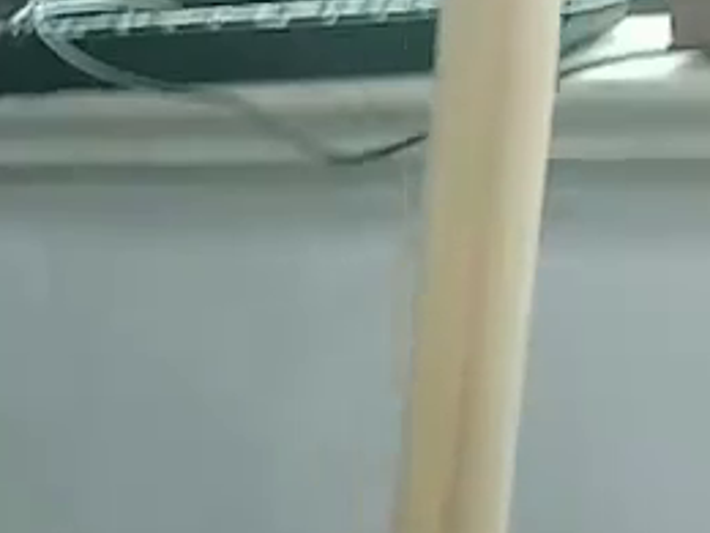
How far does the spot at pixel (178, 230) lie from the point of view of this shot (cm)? 58.7cm.
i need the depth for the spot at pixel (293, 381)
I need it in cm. I'd estimate 57.9cm.
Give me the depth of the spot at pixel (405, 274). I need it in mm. Somewhere near 532mm.
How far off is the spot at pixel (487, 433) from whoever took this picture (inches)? Somewhere near 4.6in.
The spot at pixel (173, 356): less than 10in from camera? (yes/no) No
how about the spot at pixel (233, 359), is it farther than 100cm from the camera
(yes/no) No
